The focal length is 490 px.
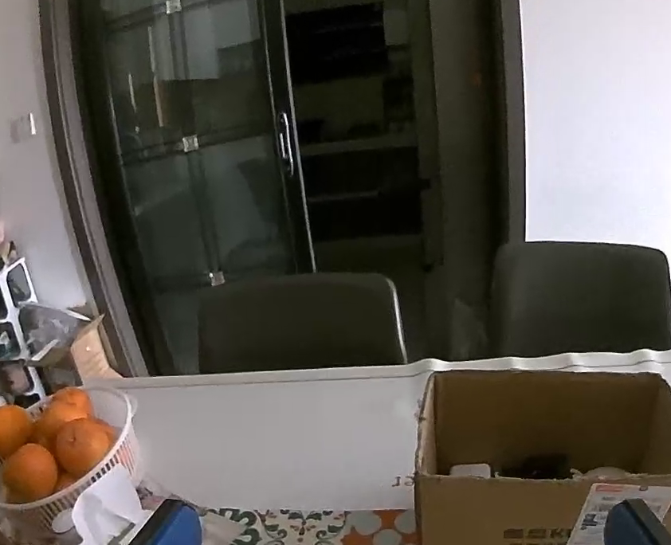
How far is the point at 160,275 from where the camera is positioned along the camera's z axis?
1.852m

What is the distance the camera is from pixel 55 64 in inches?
57.23

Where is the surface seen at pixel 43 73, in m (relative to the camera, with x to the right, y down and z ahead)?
(-1.088, -0.780, 1.479)

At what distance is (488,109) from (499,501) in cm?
148.0

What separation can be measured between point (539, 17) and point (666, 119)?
1.734 feet

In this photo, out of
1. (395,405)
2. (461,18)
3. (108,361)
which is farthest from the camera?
(108,361)

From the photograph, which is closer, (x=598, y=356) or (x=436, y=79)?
(x=598, y=356)

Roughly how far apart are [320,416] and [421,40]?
1.387m

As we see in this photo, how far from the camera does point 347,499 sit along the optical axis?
0.508m

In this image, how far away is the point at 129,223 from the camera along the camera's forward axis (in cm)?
177.0

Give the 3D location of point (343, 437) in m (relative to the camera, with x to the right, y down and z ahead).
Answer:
(0.008, 0.214, 0.615)

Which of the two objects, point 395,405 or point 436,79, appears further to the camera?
point 436,79

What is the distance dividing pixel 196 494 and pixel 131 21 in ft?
5.302

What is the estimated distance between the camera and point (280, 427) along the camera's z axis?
0.652m

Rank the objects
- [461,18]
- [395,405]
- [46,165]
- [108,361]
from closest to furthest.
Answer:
[395,405] → [461,18] → [46,165] → [108,361]

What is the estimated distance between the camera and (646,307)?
81.5 cm

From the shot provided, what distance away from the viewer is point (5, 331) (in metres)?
1.642

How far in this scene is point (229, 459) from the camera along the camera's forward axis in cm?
60.3

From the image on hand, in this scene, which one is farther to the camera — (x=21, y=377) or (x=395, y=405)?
(x=21, y=377)

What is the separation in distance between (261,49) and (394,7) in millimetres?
464

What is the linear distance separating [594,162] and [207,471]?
1401 millimetres

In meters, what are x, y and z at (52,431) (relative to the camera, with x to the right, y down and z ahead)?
(-0.365, 0.178, 0.521)

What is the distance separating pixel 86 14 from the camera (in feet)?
4.830
